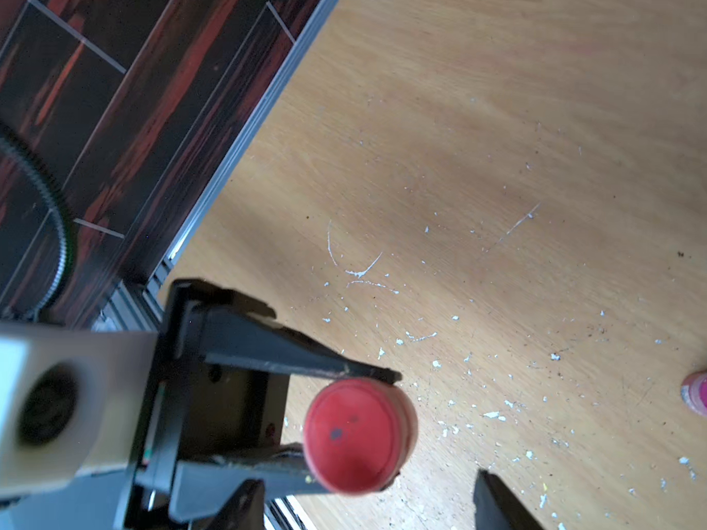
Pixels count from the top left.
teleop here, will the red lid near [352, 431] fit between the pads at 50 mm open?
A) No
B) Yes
B

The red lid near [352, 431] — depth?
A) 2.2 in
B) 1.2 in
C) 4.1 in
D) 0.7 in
C

